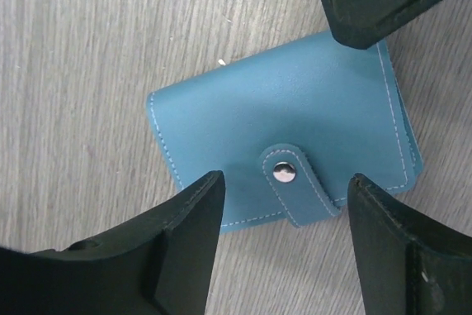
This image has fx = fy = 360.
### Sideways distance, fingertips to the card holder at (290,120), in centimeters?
right 0.3 centimeters

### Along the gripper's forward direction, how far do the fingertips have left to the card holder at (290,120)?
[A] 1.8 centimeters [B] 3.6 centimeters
[A]

